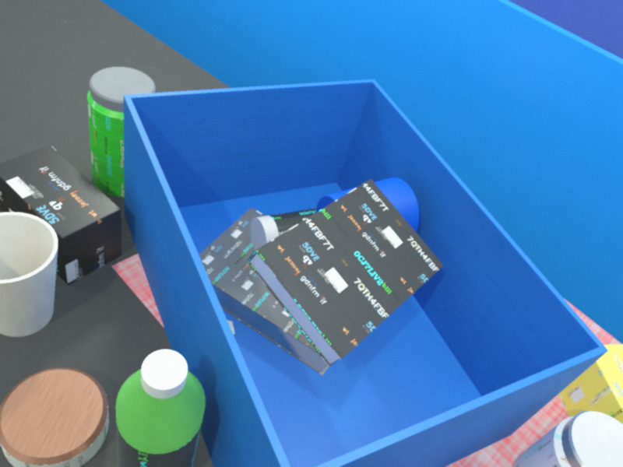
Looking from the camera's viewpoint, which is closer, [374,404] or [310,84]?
[374,404]

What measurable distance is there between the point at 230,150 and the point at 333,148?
0.148m

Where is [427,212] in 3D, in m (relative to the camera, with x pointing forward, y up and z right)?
(0.634, 0.023, 0.132)

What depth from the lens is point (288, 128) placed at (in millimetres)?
678

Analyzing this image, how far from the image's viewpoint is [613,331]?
3.510 feet

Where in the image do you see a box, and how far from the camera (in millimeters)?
(64, 209), 558 millimeters

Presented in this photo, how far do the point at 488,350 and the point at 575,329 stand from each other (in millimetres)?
116

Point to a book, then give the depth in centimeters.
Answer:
(345, 269), 51.4 centimeters

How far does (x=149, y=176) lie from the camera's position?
1.691 ft

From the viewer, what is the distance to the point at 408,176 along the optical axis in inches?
25.73

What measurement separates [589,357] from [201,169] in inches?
17.70

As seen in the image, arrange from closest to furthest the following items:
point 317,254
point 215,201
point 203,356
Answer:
1. point 203,356
2. point 317,254
3. point 215,201

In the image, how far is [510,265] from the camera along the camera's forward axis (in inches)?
21.27

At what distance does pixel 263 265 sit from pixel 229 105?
215 mm

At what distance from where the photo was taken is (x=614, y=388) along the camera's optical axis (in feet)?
1.863

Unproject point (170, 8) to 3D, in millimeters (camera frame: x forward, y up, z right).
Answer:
(1364, 547, -342)

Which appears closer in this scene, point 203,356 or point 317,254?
point 203,356

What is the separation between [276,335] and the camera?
585 millimetres

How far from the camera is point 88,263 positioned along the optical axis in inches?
23.24
